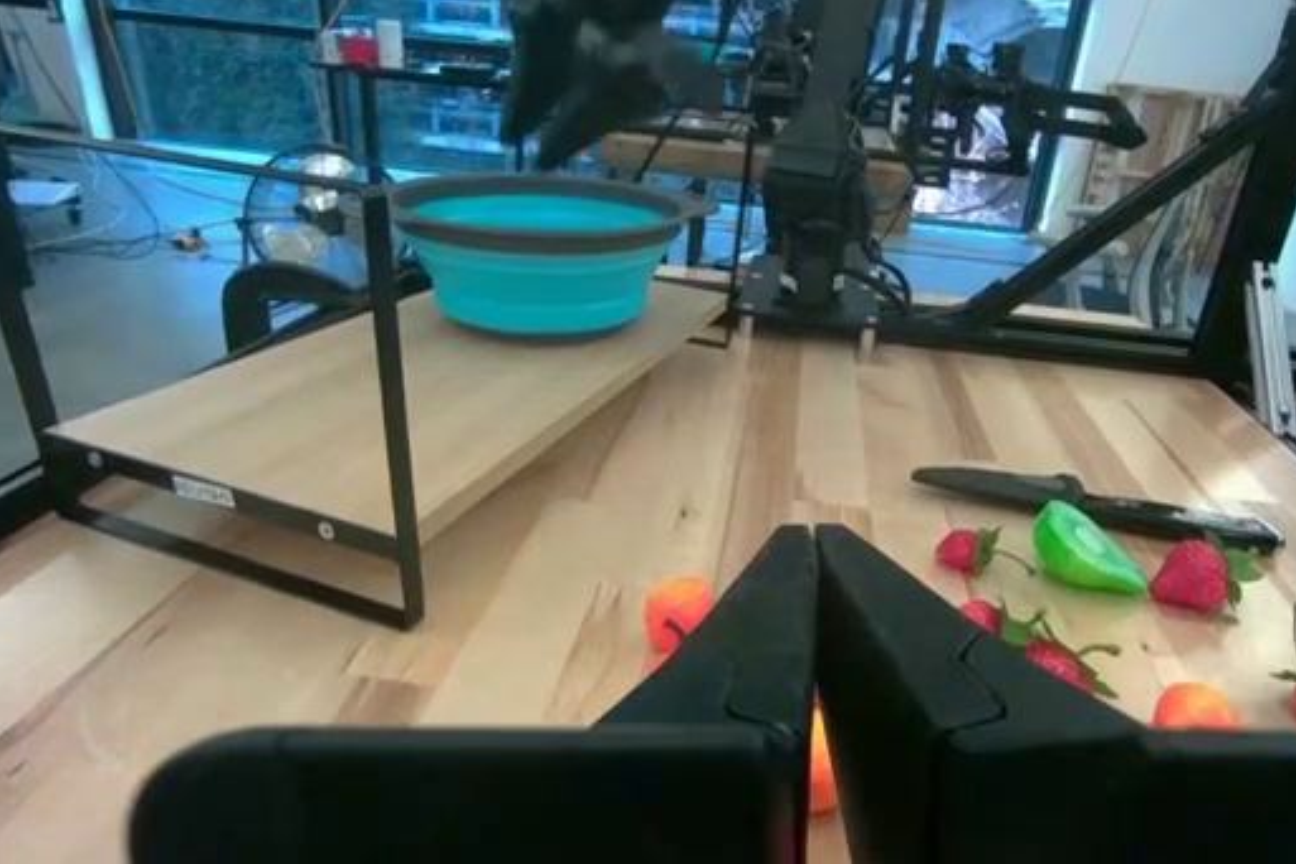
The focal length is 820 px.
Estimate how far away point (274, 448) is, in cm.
38.4
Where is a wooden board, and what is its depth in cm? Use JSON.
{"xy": [264, 425], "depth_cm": 40.4}
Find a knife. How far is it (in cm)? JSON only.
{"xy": [1150, 519], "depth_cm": 46.9}
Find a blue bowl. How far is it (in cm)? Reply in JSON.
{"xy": [544, 246], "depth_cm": 47.9}
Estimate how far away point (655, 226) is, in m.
0.511
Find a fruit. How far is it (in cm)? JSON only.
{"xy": [1087, 562], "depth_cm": 40.7}
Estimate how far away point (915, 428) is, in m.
0.581
